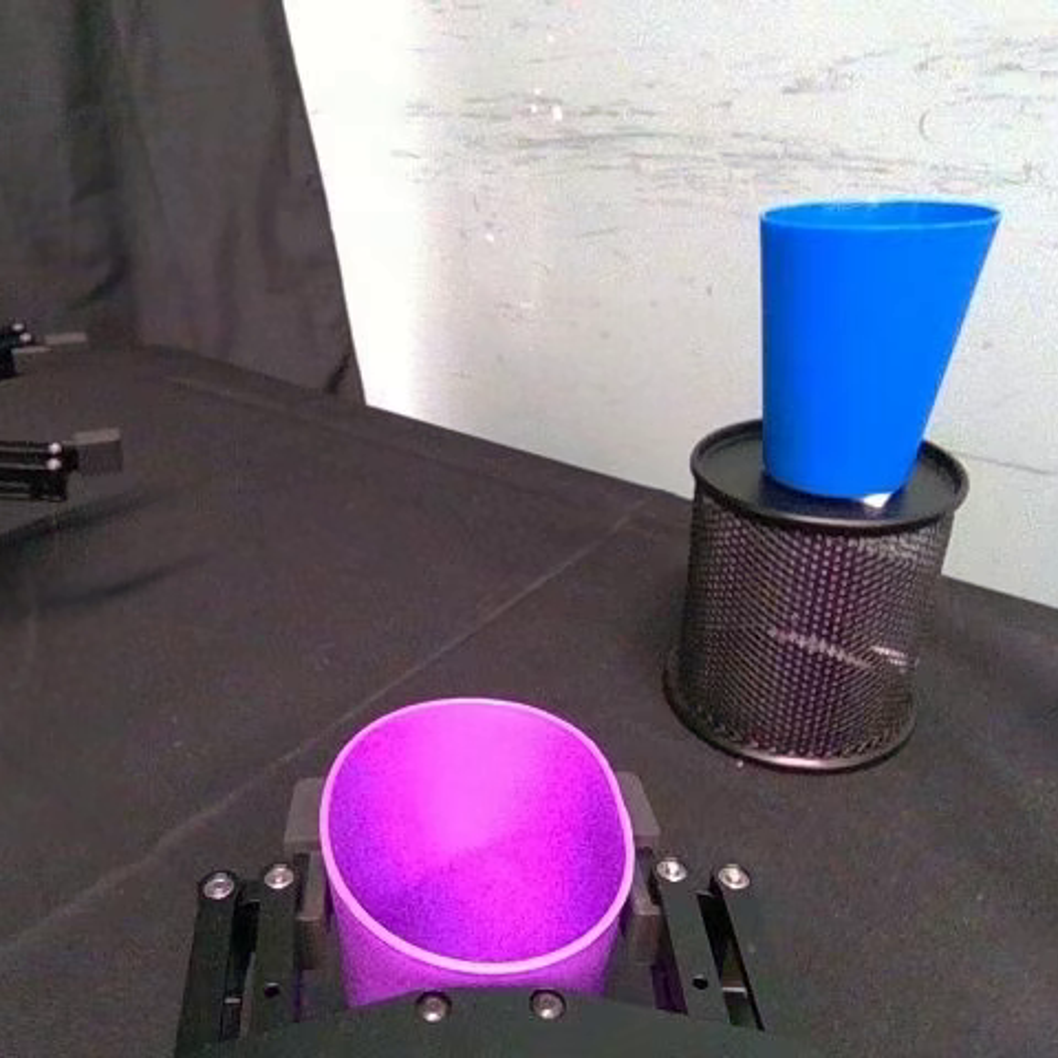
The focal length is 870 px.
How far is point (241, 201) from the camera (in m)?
0.875
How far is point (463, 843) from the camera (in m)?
0.175
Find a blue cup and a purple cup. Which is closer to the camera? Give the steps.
Blue cup: pixel (869, 281), depth ≈ 23.3 cm
Purple cup: pixel (477, 825), depth ≈ 17.4 cm
Compare the depths: 17.4 < 23.3
Answer: purple cup
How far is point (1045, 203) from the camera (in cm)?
53.2
